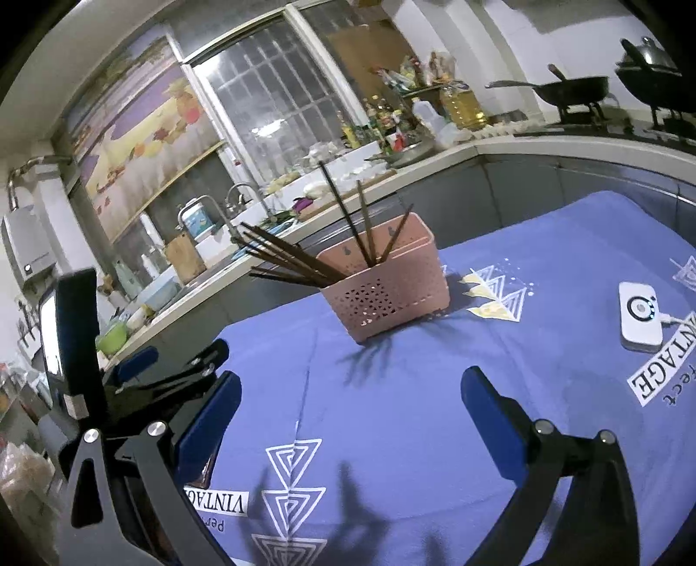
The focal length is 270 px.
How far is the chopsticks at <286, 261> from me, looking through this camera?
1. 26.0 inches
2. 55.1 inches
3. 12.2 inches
3
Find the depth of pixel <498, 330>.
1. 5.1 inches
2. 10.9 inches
2
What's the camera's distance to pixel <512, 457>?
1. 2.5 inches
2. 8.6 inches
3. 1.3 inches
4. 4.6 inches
1
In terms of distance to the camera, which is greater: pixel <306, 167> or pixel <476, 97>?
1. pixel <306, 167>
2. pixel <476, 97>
1
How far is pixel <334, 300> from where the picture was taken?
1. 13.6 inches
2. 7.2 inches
1
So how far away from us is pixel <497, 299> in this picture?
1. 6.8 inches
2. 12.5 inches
2
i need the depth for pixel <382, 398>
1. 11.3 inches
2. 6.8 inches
1
